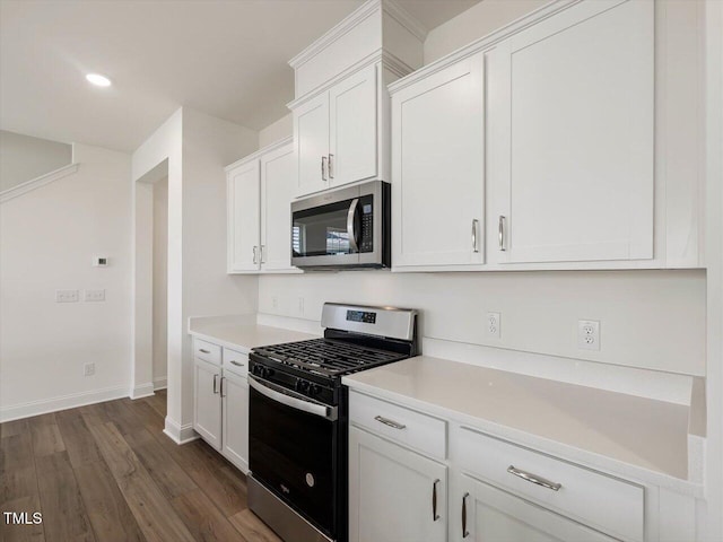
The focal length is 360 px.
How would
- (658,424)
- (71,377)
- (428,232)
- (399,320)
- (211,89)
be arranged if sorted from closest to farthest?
(658,424) → (428,232) → (399,320) → (211,89) → (71,377)

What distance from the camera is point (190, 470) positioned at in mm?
2520

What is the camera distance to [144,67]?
2410 millimetres

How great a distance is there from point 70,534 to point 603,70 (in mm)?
3168

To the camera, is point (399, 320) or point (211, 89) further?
point (211, 89)

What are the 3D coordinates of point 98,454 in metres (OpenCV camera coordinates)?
(-2.00, 1.39, 2.74)

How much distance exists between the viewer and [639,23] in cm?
109

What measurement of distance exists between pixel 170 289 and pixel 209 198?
34.1 inches

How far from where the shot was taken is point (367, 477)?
147cm

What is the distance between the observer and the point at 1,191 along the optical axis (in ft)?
11.3

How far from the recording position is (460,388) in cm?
141

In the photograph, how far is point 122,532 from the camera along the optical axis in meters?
1.91

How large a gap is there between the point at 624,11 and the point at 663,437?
127cm

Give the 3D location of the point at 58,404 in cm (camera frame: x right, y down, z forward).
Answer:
(-306, 135, 364)

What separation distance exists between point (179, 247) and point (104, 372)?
209cm

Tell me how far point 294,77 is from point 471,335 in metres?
2.10

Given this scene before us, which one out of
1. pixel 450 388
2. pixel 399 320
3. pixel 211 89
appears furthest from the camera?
pixel 211 89

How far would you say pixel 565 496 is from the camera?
97cm

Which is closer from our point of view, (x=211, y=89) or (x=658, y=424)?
(x=658, y=424)

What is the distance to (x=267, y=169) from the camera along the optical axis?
270 cm

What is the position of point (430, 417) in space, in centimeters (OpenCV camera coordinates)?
(24, 51, 126)

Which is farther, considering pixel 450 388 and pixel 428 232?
pixel 428 232

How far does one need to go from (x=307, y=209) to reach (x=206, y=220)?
4.39ft
